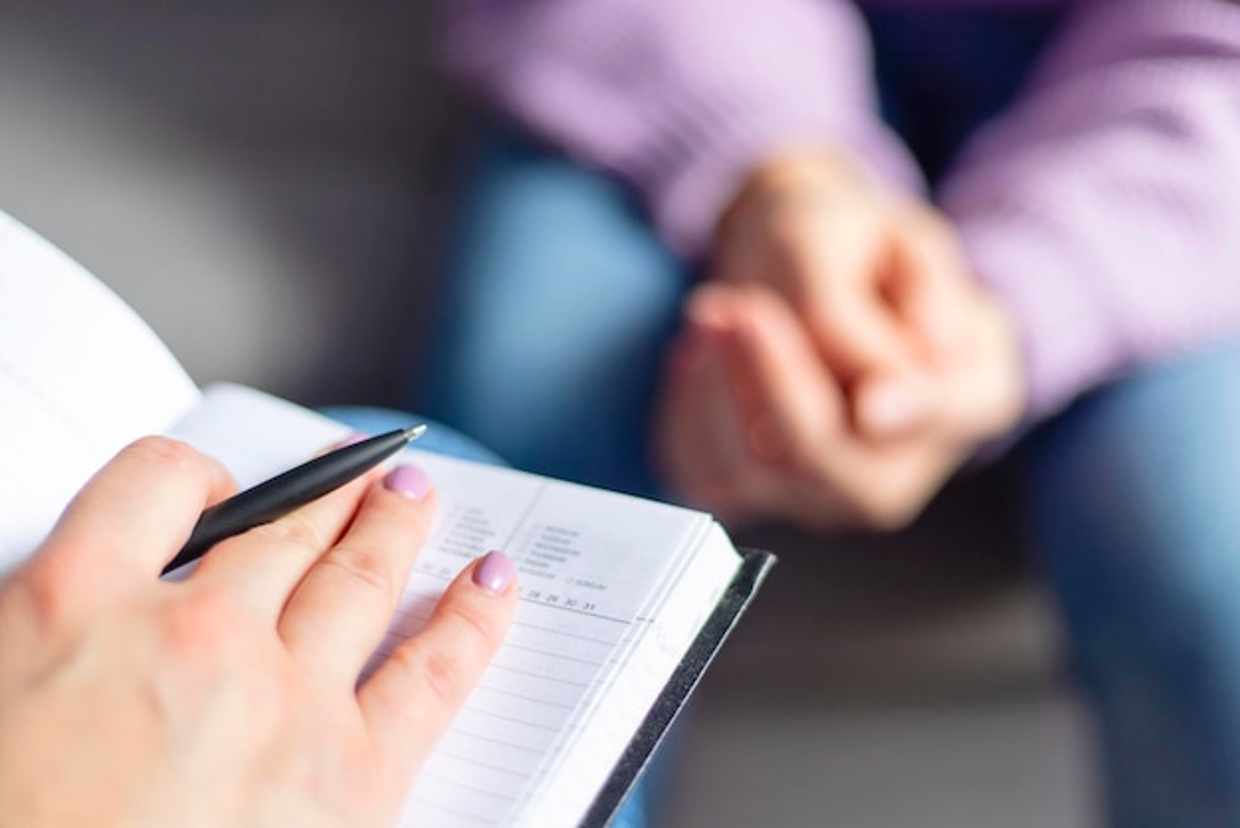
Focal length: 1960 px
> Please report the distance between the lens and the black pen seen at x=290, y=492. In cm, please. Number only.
48.7
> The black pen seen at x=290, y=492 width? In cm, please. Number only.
0.9
